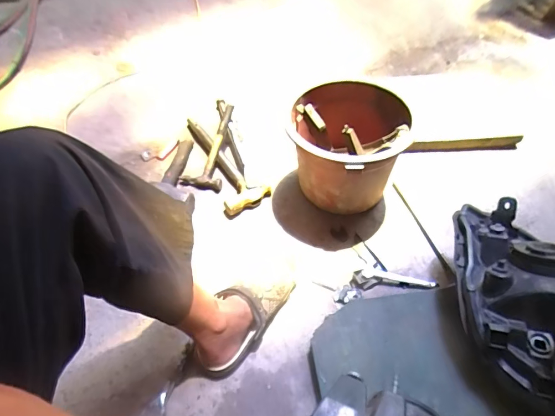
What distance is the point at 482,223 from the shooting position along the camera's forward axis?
69.9cm

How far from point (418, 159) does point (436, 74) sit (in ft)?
1.382

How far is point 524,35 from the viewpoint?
1.349 metres

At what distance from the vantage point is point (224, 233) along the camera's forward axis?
89.3 centimetres

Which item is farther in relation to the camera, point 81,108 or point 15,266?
point 81,108

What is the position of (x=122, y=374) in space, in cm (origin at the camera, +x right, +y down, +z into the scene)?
(-28.1, 30.2, 67.9)

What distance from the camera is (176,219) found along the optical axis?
567mm

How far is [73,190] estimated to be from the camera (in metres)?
0.371

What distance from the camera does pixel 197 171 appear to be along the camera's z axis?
37.51 inches

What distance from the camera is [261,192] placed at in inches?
35.31

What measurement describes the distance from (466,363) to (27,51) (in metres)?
1.349

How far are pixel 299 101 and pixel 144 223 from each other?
1.548ft

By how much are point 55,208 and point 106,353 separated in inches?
17.43

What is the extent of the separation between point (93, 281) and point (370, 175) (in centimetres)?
53.3

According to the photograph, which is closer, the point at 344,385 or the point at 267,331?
the point at 344,385

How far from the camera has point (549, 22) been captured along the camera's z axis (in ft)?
4.642

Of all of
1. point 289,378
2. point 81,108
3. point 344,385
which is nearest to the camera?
point 344,385

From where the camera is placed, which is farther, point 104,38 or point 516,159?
point 104,38

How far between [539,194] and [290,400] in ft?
2.457

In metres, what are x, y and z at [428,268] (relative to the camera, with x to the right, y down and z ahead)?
(0.316, 0.126, 0.783)

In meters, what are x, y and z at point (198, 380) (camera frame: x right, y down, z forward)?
(-0.140, 0.304, 0.663)

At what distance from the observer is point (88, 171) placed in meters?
0.408

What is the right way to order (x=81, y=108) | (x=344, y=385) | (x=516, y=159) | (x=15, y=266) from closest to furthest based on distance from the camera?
1. (x=15, y=266)
2. (x=344, y=385)
3. (x=516, y=159)
4. (x=81, y=108)
